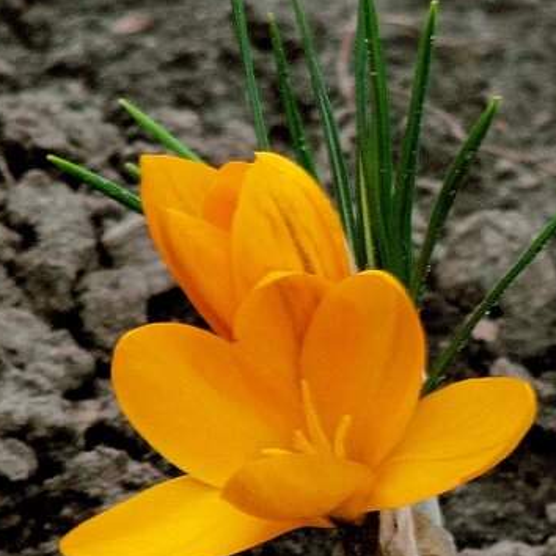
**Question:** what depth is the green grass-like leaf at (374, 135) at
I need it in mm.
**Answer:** 283 millimeters.

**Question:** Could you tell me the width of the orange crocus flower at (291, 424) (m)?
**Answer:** 0.049 meters.

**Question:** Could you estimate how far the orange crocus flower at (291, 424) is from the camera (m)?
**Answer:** 0.282 meters.

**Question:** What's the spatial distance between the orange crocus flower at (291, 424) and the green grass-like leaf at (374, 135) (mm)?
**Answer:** 31 millimeters.

